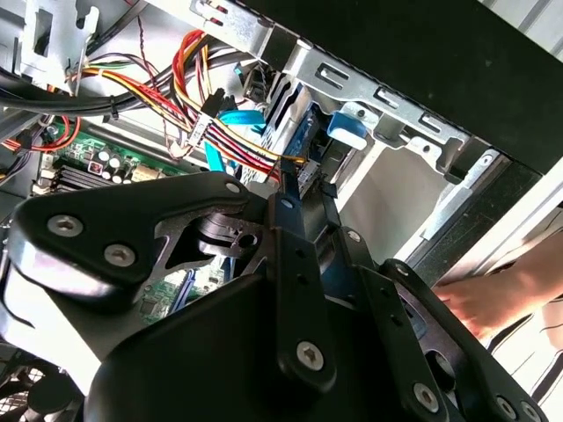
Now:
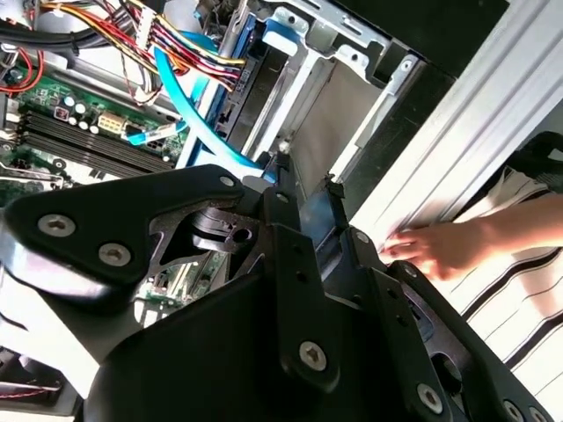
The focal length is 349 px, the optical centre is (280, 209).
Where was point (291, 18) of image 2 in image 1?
[361, 112]
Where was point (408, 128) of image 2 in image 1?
[483, 224]
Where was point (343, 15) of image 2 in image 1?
[421, 113]
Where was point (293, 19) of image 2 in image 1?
[363, 113]
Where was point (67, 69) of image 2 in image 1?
[103, 123]
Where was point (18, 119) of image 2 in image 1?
[52, 175]
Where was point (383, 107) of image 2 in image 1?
[455, 201]
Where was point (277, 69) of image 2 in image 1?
[339, 158]
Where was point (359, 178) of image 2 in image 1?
[424, 271]
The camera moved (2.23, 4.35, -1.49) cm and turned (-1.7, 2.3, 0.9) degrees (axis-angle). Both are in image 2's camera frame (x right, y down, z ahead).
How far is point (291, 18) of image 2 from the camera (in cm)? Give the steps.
In image 1: (361, 112)
Lens distortion: small
Corrected for the turn = (361, 112) rotated by (1.7, -2.3, -0.9) degrees = (345, 100)
Disparity in y = 100 − 18 = 82 px
Pixels from centre = 100 − 209 = -109 px
Depth = (focal length × move down − pixels from centre × move ahead) ÷ disparity = (349 × 4.35 − (-109) × (-1.49)) ÷ 82 = (1518.15 − 162.41) ÷ 82 = 1355.74 ÷ 82 = 16.5 cm
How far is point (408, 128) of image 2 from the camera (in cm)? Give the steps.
In image 1: (483, 224)
Lens distortion: small
Corrected for the turn = (483, 224) rotated by (1.7, -2.3, -0.9) degrees = (465, 210)
Disparity in y = 210 − 128 = 82 px
Pixels from centre = 210 − 209 = 1 px
Depth = (focal length × move down − pixels from centre × move ahead) ÷ disparity = (349 × 4.35 − 1 × (-1.49)) ÷ 82 = (1518.15 − (-1.49)) ÷ 82 = 1519.64 ÷ 82 = 18.5 cm
